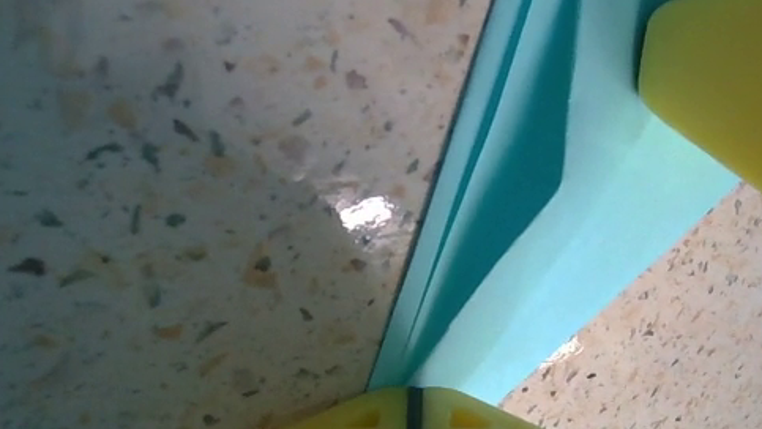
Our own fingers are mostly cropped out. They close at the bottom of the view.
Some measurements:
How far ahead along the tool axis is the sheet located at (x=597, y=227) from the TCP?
2 cm
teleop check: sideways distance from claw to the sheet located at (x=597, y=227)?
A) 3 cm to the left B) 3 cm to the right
B
